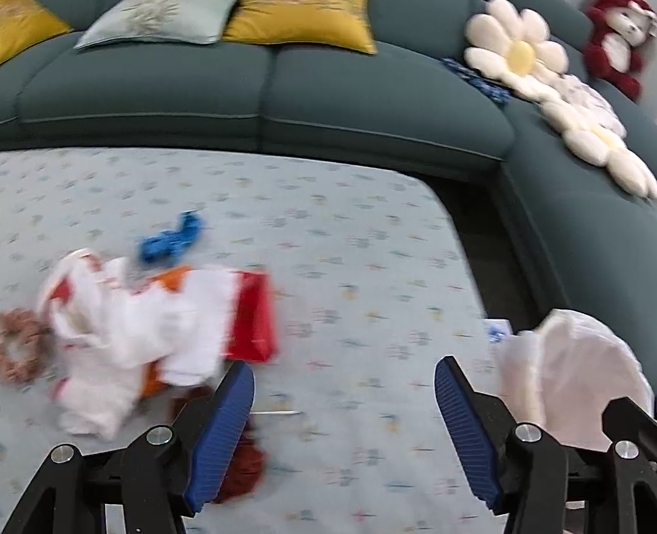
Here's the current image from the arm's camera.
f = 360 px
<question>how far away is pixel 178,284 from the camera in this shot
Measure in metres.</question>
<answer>Somewhere near 0.290 m.</answer>
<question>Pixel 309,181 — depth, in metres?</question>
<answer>Close to 0.462 m.</answer>
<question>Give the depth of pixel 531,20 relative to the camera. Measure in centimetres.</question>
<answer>About 105.8 cm from the camera.</answer>
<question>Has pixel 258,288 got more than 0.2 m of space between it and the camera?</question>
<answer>yep</answer>
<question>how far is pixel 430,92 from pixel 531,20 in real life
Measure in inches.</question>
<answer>The distance is about 32.4 in.</answer>
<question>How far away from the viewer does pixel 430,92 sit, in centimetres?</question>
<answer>About 85.9 cm from the camera.</answer>
